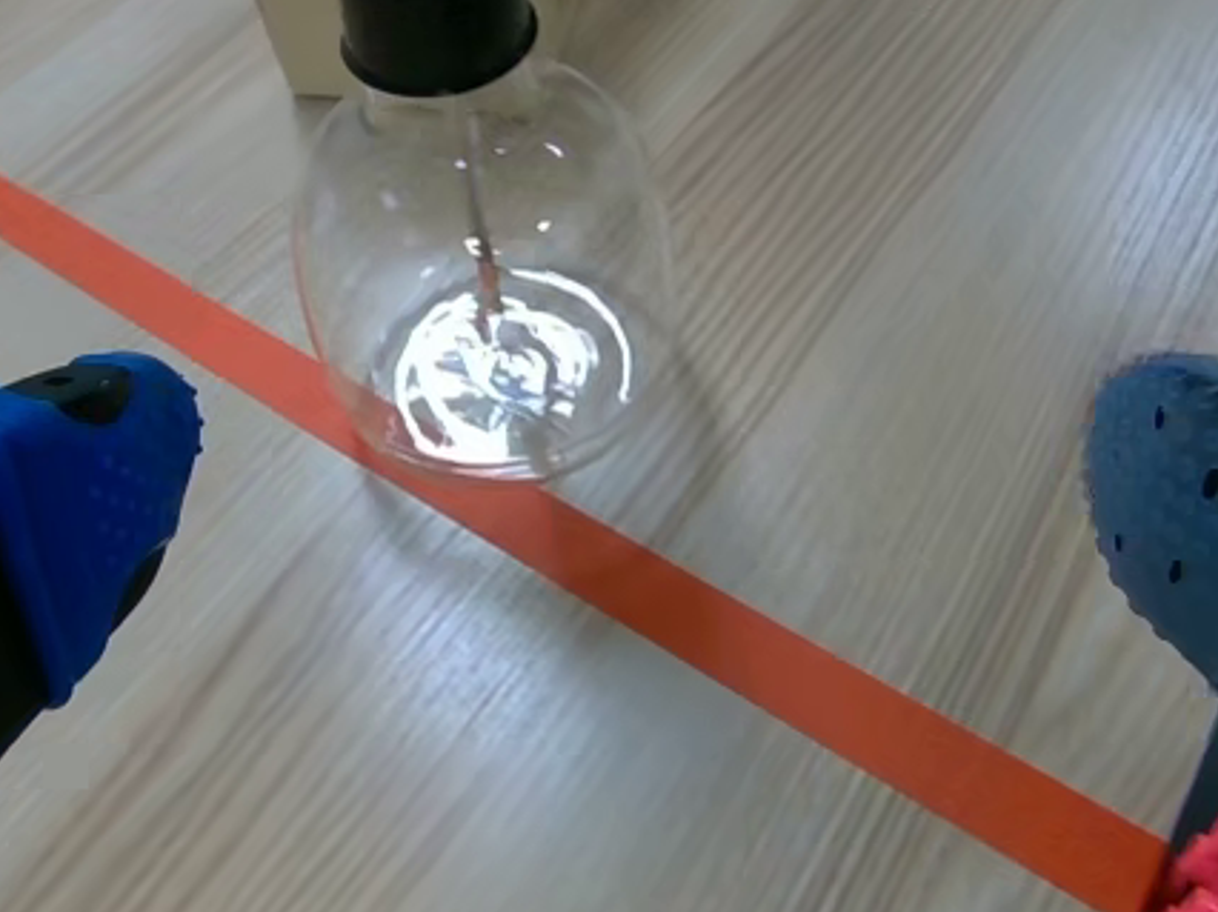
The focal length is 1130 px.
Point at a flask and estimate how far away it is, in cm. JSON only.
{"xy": [478, 224], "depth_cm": 24.3}
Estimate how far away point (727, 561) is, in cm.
27.4
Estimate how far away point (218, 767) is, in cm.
25.7
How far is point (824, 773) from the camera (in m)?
0.242
